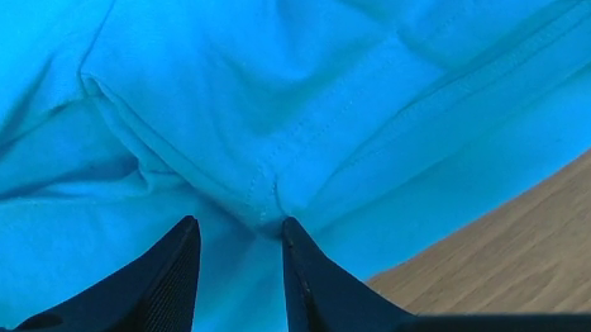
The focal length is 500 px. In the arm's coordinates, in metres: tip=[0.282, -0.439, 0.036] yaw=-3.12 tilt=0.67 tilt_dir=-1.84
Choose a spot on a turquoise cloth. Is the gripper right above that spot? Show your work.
Turquoise cloth: pixel (108, 48)
Where the gripper would land: (235, 224)
Offset right in the picture ≈ -0.033 m
Offset up in the picture ≈ 0.053 m
Picture right, in the arm's axes = (cos(yaw), sin(yaw)) = (cos(-3.12), sin(-3.12)) = (-1.000, -0.022)
Picture up, in the arm's axes = (-sin(yaw), cos(yaw)) = (0.022, -1.000)
Move = offset right × picture right + offset up × picture up = -0.033 × (-1.000, -0.022) + 0.053 × (0.022, -1.000) = (0.034, -0.052) m
Goal = tip + move = (0.282, -0.439) + (0.034, -0.052) = (0.316, -0.491) m
Length of the move = √(0.034² + (-0.052)²) = 0.062 m
Lined up (within 0.02 m)? 0.062 ≥ 0.02, so no
